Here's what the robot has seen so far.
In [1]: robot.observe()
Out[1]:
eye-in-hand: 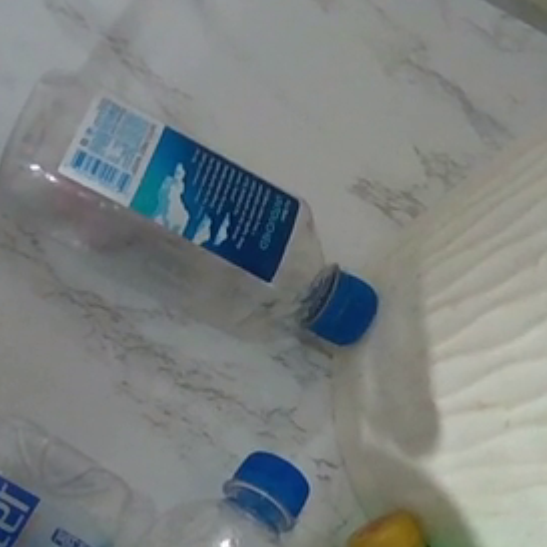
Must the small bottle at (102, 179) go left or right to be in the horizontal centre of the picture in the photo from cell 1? right
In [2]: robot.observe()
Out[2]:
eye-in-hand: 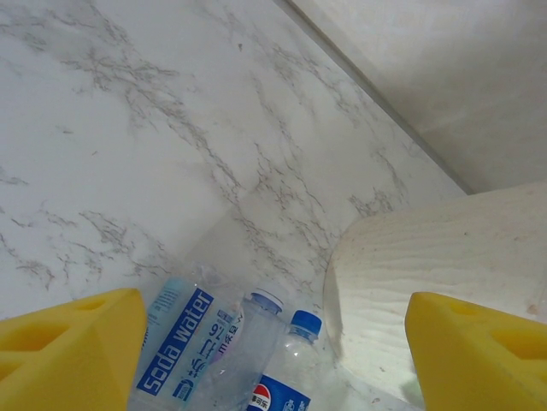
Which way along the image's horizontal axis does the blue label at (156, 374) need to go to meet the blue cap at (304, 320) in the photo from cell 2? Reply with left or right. right
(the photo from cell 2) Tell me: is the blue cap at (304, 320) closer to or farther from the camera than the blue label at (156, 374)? farther
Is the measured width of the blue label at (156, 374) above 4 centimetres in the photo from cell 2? nope
